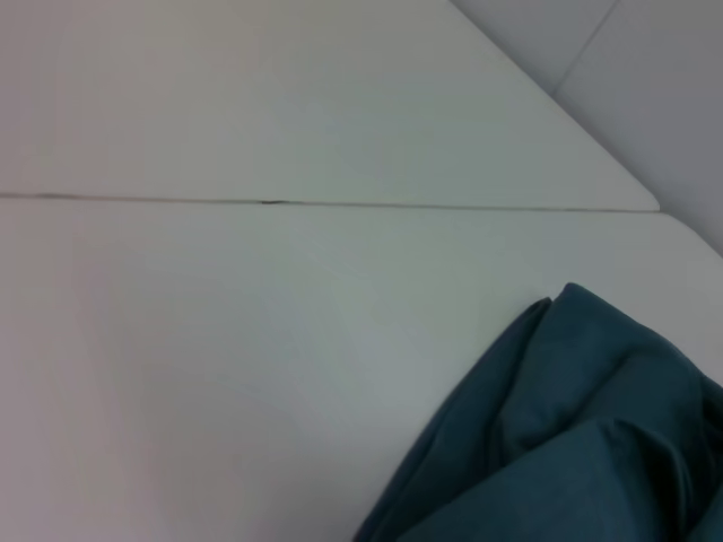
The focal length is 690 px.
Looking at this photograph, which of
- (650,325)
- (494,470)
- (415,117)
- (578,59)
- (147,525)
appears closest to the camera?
(147,525)

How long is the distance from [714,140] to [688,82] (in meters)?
0.06

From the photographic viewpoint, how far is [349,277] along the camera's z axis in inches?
13.61

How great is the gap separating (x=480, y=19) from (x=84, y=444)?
76.9 centimetres

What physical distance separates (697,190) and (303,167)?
44.8cm

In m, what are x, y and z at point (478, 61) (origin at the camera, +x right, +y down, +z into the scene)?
(0.132, -0.229, 0.738)

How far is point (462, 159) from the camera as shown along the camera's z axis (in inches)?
20.72

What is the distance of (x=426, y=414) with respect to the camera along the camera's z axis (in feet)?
0.97

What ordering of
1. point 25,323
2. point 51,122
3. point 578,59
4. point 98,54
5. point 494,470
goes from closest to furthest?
point 25,323, point 494,470, point 51,122, point 98,54, point 578,59

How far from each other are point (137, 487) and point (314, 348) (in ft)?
0.33

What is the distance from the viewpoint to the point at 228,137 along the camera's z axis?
0.39 metres

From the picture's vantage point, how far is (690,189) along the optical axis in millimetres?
675

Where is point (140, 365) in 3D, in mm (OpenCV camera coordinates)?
(-76, 32, 247)

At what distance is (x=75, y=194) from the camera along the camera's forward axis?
296 millimetres

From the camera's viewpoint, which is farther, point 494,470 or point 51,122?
point 51,122

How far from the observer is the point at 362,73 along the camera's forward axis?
55.6cm

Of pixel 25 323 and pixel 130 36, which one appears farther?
pixel 130 36

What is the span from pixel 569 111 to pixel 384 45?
0.826ft

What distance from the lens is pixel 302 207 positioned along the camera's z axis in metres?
0.37

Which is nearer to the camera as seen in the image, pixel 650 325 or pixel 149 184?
pixel 149 184

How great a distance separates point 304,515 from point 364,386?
0.07 metres

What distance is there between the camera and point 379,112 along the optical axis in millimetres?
516

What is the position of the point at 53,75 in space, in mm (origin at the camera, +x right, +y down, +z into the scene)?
(-152, -102, 352)
